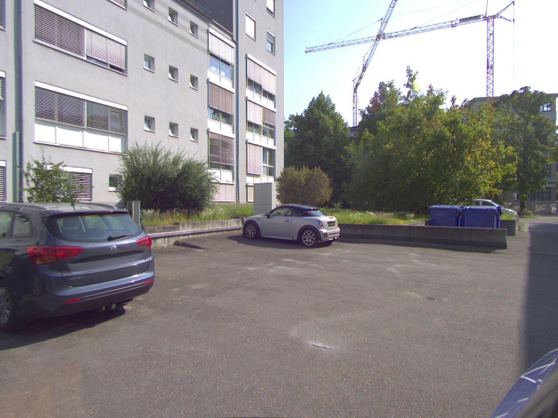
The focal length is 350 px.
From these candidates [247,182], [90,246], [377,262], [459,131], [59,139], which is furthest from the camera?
[247,182]

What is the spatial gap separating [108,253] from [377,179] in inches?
718

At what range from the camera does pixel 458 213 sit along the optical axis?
15.7 meters

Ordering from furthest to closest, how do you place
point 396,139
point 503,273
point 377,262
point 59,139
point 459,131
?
1. point 396,139
2. point 459,131
3. point 59,139
4. point 377,262
5. point 503,273

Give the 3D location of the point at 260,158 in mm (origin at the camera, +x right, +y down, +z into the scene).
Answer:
(-1484, -3810, 26851)

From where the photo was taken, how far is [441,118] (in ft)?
67.9

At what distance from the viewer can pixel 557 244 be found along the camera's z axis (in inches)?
495

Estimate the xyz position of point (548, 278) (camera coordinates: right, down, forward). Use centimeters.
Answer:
(508, 127, 696)

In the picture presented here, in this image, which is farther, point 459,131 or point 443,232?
point 459,131

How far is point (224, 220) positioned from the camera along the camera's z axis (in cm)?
1418

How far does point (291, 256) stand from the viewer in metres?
9.42

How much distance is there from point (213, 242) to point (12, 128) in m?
8.44

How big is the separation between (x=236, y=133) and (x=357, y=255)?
16.5 metres

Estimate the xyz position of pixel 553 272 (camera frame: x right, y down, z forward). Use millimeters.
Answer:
(5541, 1244, 7452)

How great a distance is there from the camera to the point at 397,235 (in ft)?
41.0

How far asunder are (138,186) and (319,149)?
27.3 m

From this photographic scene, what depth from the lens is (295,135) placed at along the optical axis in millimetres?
37627

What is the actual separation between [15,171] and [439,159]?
20.0m

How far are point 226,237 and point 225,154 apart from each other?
36.9 feet

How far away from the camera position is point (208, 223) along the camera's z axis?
13.3m

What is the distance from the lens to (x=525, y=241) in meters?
13.2

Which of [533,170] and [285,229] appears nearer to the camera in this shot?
[285,229]

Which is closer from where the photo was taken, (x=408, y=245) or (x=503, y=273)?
(x=503, y=273)
